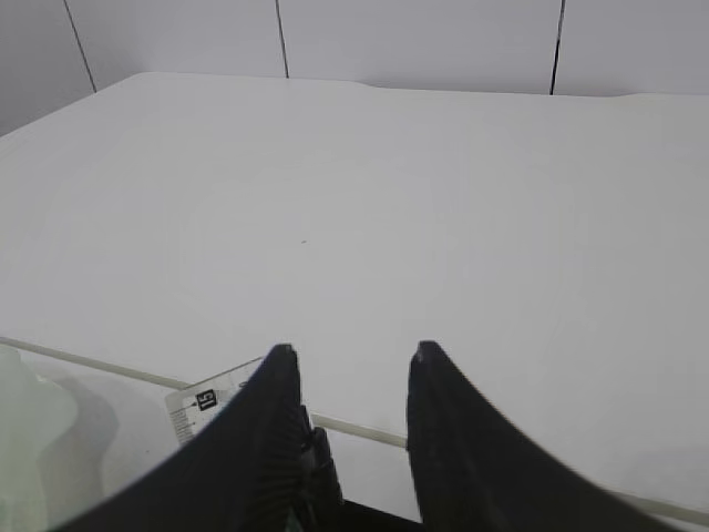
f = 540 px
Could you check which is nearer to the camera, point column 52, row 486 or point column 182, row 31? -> point column 52, row 486
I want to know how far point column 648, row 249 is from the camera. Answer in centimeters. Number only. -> 43.1
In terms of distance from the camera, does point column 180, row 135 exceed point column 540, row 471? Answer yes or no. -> yes
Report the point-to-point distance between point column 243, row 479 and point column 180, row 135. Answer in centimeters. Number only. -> 69.7
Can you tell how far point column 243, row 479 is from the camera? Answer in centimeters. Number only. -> 7.0
